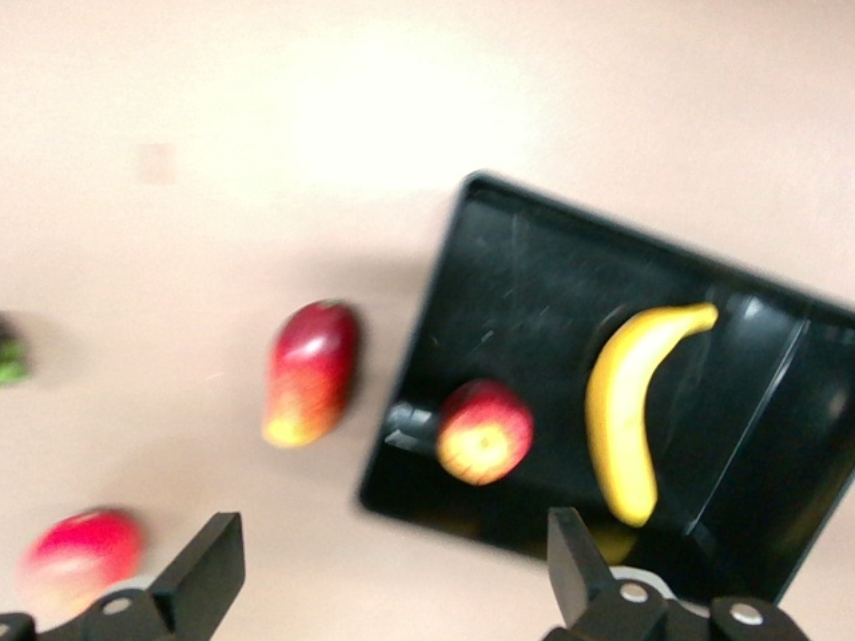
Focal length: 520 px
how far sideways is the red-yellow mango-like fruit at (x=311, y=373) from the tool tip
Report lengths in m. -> From here, 0.076 metres left.
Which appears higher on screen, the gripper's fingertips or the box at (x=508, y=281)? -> In the photo, the box at (x=508, y=281) appears higher than the gripper's fingertips.
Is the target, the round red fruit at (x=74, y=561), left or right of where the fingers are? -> From what I can see, left.
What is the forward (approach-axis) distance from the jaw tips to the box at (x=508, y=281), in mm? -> 253 millimetres forward.
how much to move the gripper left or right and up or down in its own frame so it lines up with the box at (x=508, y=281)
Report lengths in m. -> Aligning the claw with the box at (x=508, y=281) in the gripper's own frame takes 0.070 metres right and 0.076 metres up.
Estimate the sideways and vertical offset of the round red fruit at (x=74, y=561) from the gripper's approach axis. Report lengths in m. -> It's 0.277 metres left and 0.148 metres down in the gripper's frame.
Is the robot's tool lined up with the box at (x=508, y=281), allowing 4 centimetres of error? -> Nope.
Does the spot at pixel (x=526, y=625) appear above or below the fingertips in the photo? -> In the photo, the spot at pixel (x=526, y=625) is below the fingertips.
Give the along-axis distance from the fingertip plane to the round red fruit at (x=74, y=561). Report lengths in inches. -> Approximately 9.2 inches.
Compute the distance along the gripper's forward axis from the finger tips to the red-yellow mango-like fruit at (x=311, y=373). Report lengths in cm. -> That'd be 21.1 centimetres.
